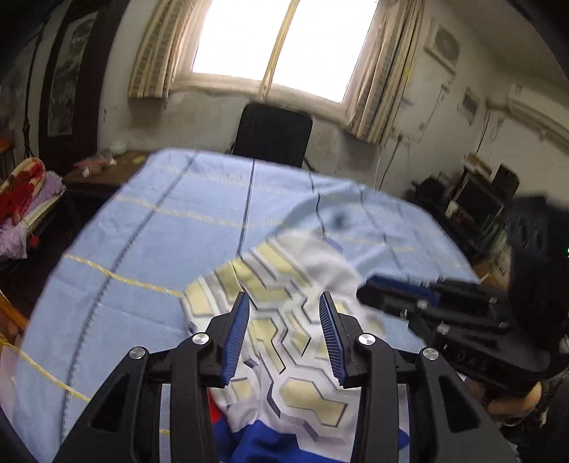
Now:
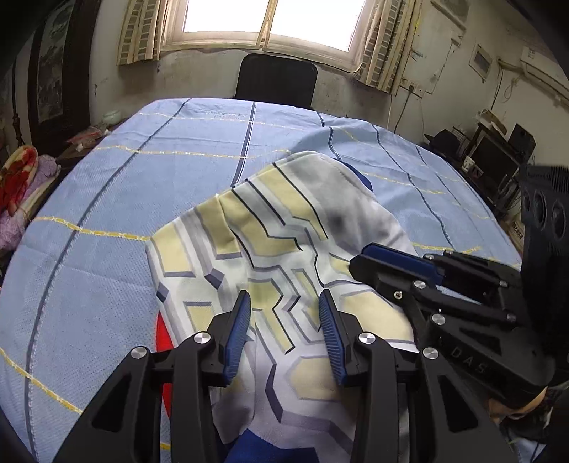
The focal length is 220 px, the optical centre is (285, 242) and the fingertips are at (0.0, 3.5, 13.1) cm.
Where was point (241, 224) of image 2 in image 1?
[246, 281]
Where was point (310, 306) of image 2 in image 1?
[296, 338]
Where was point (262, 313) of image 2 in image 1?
[263, 343]
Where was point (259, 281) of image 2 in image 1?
[261, 320]
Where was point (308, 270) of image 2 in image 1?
[295, 311]
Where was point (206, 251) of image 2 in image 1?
[222, 299]
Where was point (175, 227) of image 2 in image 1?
[199, 284]
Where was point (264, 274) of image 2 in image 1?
[264, 314]
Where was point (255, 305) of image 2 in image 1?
[258, 337]
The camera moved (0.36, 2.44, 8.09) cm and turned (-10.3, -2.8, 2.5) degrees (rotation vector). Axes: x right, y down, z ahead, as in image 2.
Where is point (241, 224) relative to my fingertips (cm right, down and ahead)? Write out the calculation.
In image 1: (246, 281)
Lens distortion: too large to triangulate
Depth ≈ 12.5 cm
Right of the camera = (x - centre x) * depth / focal length = (241 - 285) * 12.5 / 220 = -2.5 cm
Down from the camera = (y - centre y) * depth / focal length = (224 - 242) * 12.5 / 220 = -1.0 cm
Offset = (right, down, depth) - fingertips = (-2.5, -1.0, 12.5) - (0.0, 3.5, 13.1) = (-2.5, -4.5, -0.6) cm
Would closing now pinch that exact spot? no
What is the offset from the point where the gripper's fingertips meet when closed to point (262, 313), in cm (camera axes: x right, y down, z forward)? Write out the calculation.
In image 1: (263, 343)
Lens distortion: too large to triangulate
Depth ≈ 11.5 cm
Right of the camera ≈ -1.2 cm
Down from the camera ≈ 3.9 cm
Offset = (right, down, depth) - fingertips = (-1.2, 3.9, 11.5) - (0.0, 3.5, 13.1) = (-1.2, 0.4, -1.6) cm
Would closing now pinch that exact spot? yes
